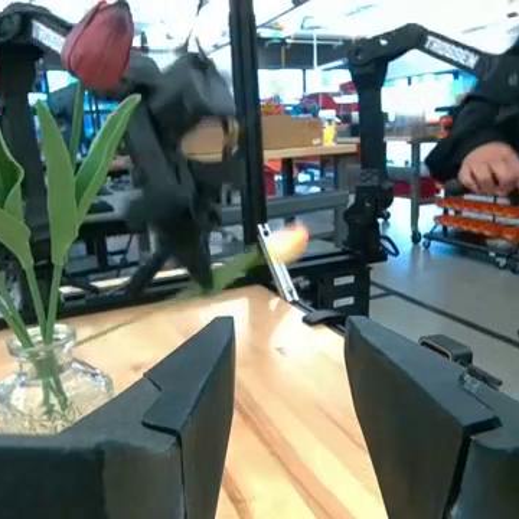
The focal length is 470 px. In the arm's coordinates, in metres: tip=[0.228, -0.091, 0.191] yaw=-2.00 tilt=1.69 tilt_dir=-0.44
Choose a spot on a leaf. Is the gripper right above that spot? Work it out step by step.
Leaf: pixel (61, 170)
Going straight down, the gripper lands: below the picture
Gap right in the picture ≈ -0.114 m
Gap up in the picture ≈ 0.167 m
Picture right, in the arm's axes = (cos(yaw), sin(yaw)) = (cos(-2.00), sin(-2.00)) = (-0.416, -0.909)
Picture up, in the arm's axes = (-sin(yaw), cos(yaw)) = (0.909, -0.416)
Move = gap right * picture right + gap up * picture up = -0.114 * (-0.416, -0.909) + 0.167 * (0.909, -0.416) = (0.199, 0.034) m
Target = tip + move = (0.228, -0.091) + (0.199, 0.034) = (0.427, -0.057) m
Distance to move = sqrt(0.199^2 + 0.034^2) = 0.202 m
Lined up (within 0.02 m)? 0.202 >= 0.02, so no
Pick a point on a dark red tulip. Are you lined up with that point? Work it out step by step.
Dark red tulip: pixel (98, 42)
Going straight down, the gripper lands: below the picture
Gap right in the picture ≈ -0.083 m
Gap up in the picture ≈ 0.163 m
Picture right, in the arm's axes = (cos(yaw), sin(yaw)) = (cos(-2.00), sin(-2.00)) = (-0.416, -0.909)
Picture up, in the arm's axes = (-sin(yaw), cos(yaw)) = (0.909, -0.416)
Move = gap right * picture right + gap up * picture up = -0.083 * (-0.416, -0.909) + 0.163 * (0.909, -0.416) = (0.183, 0.008) m
Target = tip + move = (0.228, -0.091) + (0.183, 0.008) = (0.411, -0.083) m
Distance to move = sqrt(0.183^2 + 0.008^2) = 0.183 m
Lined up (within 0.02 m)? 0.183 >= 0.02, so no
